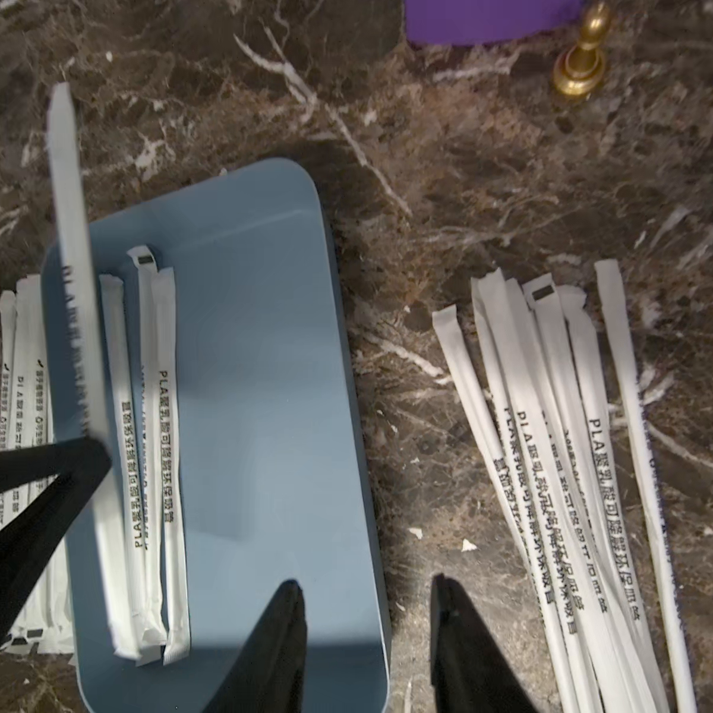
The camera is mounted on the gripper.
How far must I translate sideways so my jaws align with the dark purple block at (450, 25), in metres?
right 0.042
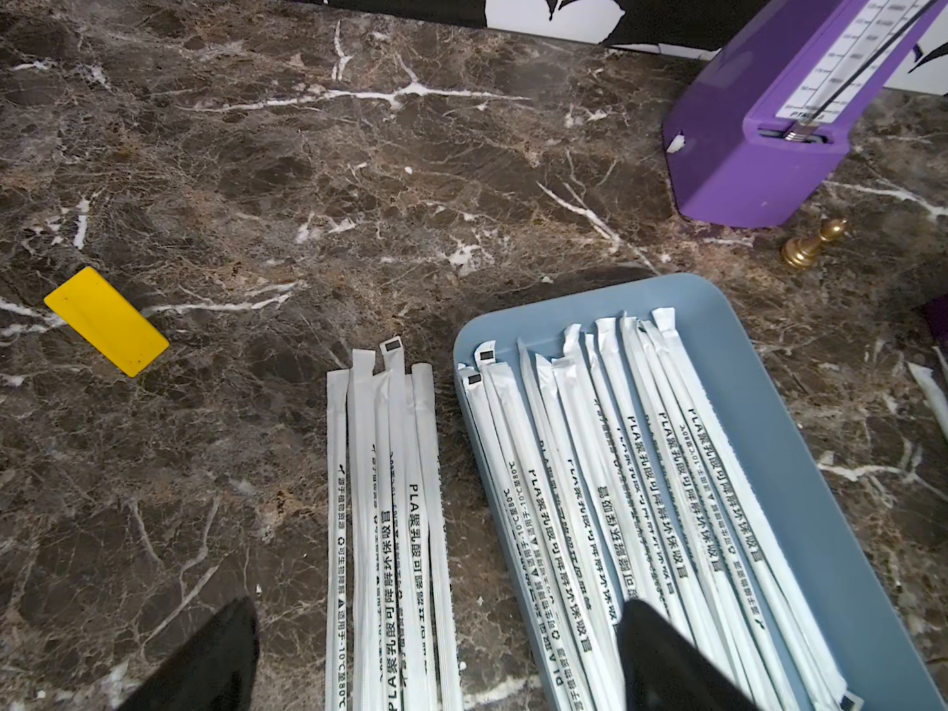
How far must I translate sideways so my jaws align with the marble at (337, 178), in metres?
left 0.068
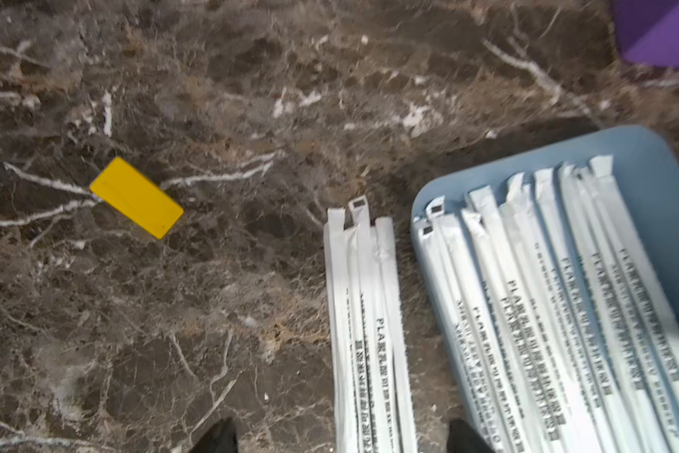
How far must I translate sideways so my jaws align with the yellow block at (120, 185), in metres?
left 0.154
